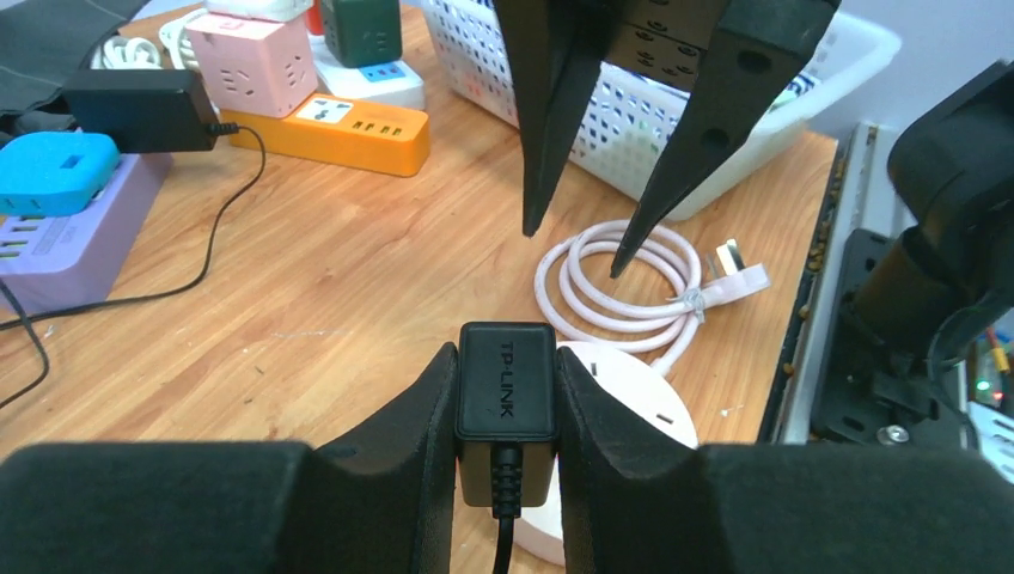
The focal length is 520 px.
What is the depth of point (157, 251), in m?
0.324
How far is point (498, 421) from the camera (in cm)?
12.1
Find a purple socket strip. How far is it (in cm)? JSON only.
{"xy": [61, 251], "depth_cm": 27.7}
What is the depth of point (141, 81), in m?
0.320
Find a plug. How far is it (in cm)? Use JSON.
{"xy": [505, 427], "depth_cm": 12.0}
